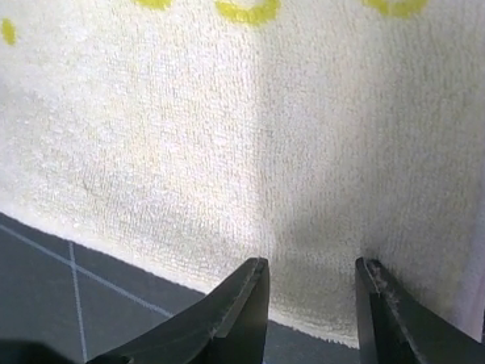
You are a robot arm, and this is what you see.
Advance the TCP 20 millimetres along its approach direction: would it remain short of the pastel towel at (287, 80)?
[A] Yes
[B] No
A
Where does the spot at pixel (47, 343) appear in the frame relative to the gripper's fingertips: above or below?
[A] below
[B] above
A
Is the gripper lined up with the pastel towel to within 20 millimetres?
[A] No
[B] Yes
A
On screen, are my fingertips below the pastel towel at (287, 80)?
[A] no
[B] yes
B
